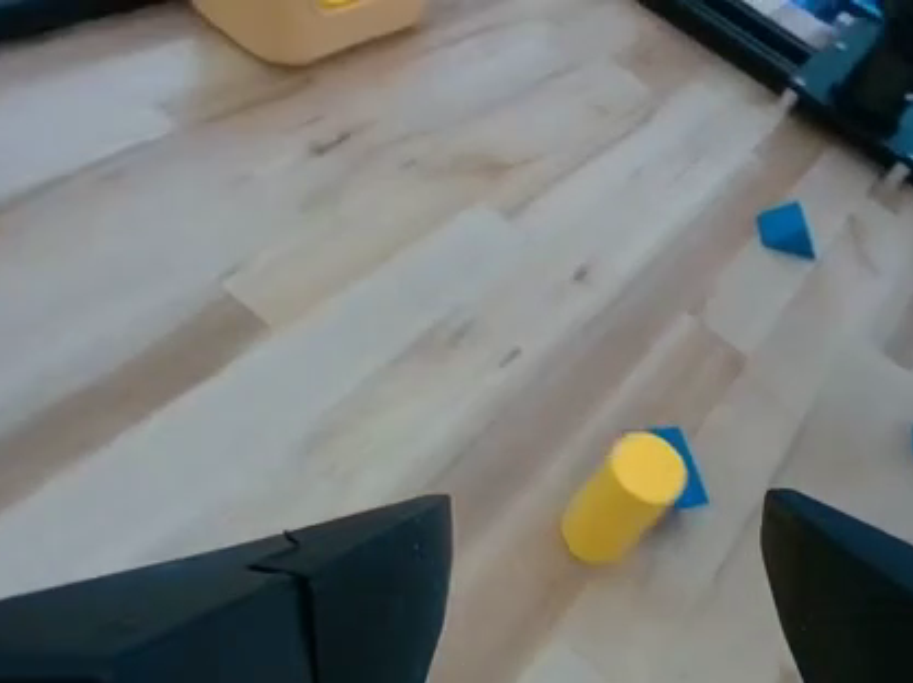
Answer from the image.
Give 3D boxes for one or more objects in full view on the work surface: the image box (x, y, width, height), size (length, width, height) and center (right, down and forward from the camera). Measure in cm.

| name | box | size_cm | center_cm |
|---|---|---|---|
| yellow cylinder | [560, 431, 127, 132] | [3.0, 2.8, 6.1] | [6.2, 6.6, 27.5] |

